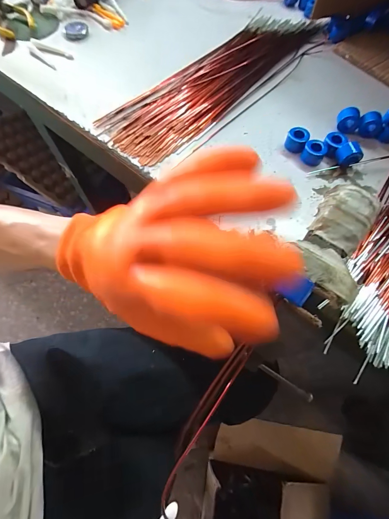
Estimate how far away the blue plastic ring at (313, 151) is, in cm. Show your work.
Edges: (320, 140), (307, 165)
Real size: about 3.5 cm
Size in the image = sqrt((320 - 307)^2 + (165 - 140)^2) = 28 px
Focal length: about 270 px
Depth = focal length * real size / size in the image = 270 * 3.5 / 28 = 33.8 cm
